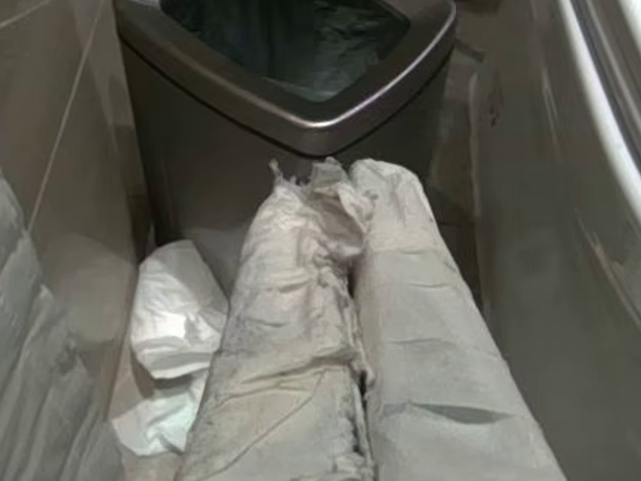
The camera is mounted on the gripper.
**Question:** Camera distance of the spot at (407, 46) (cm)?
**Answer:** approx. 70.2 centimetres

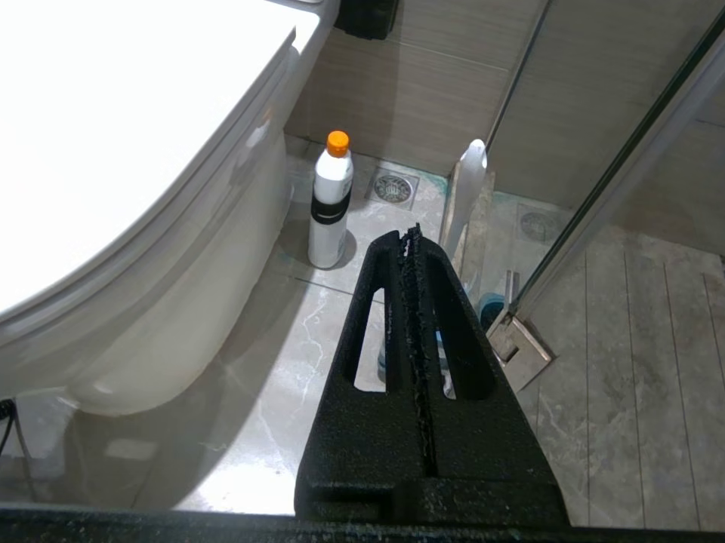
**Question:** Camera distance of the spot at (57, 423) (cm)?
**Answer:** approx. 69.4 centimetres

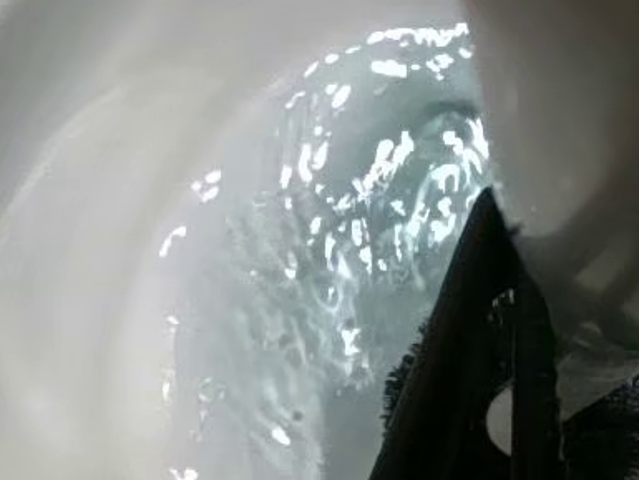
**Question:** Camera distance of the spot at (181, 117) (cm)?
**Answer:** approx. 38.0 centimetres

